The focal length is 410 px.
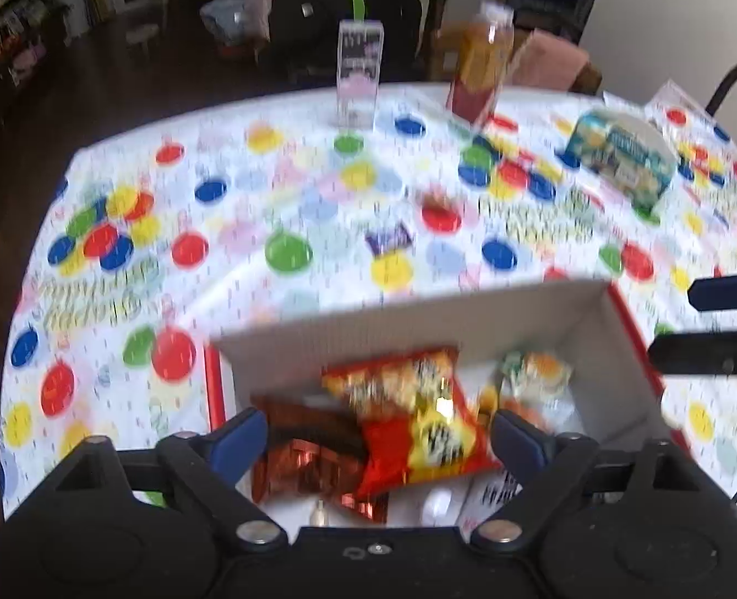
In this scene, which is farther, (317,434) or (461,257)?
(461,257)

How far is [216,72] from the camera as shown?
201.2 cm

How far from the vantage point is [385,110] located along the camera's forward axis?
0.549m

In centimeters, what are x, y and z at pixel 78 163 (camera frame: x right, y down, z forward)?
(-41.9, -20.0, 46.1)

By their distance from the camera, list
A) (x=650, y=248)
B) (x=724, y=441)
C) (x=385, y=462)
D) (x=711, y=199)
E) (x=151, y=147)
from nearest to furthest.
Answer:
(x=385, y=462), (x=724, y=441), (x=650, y=248), (x=151, y=147), (x=711, y=199)

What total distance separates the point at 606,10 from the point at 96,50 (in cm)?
363.7

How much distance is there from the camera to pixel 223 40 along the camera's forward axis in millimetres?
2031

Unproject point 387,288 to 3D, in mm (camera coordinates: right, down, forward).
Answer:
(17, -10, 375)

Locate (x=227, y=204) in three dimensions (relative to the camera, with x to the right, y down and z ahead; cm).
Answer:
(-15.4, -10.5, 42.3)

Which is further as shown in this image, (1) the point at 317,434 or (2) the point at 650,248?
(2) the point at 650,248

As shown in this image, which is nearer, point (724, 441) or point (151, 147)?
point (724, 441)

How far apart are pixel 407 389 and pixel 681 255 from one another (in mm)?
463

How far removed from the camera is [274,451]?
23.4cm

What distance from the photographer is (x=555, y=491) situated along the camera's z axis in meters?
0.067

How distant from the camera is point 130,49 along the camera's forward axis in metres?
2.334

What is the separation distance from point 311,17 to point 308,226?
1.572 m

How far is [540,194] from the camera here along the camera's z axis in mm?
472

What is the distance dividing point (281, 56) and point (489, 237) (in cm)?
172.9

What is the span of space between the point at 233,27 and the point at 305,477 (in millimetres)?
2444

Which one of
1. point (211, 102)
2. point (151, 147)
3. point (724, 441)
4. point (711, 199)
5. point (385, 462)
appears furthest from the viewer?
point (211, 102)

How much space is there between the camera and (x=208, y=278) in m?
0.367

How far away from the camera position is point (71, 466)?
2.69 inches

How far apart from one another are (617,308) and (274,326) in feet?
0.772
